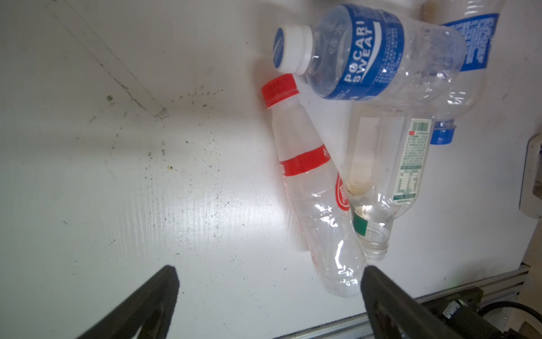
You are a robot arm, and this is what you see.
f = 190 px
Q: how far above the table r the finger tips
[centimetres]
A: 10.2 cm
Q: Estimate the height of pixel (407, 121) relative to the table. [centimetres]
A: 5.5 cm
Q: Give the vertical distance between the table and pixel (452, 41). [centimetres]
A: 4.9 cm
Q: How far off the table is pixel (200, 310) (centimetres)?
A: 0.0 cm
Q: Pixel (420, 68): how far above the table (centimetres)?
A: 5.2 cm
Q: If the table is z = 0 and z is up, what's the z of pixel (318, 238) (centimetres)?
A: 4.6 cm
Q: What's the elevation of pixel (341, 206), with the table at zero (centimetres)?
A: 5.3 cm
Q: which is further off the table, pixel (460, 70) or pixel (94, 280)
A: Pixel (460, 70)
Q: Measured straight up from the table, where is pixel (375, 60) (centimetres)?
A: 6.1 cm
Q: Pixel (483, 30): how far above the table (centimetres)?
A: 5.4 cm
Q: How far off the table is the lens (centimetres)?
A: 17.8 cm
